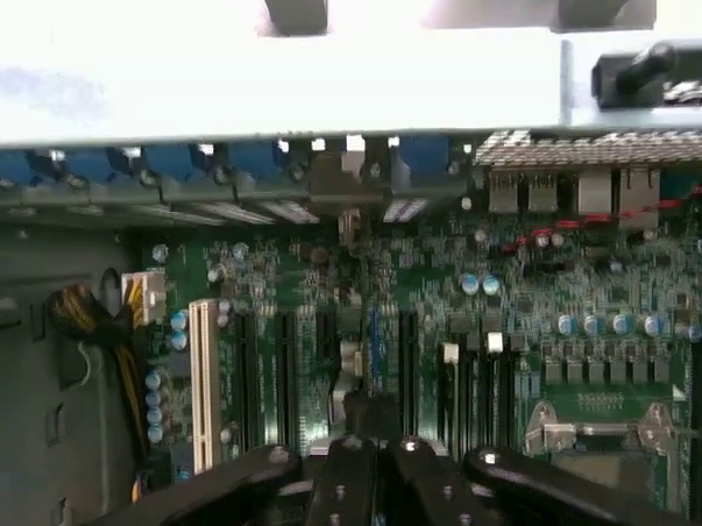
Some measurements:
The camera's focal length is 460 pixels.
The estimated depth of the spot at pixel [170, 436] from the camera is 23.3 centimeters.
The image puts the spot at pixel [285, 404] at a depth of 23.2 centimeters.
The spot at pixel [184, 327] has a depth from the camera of 22.9 centimeters.
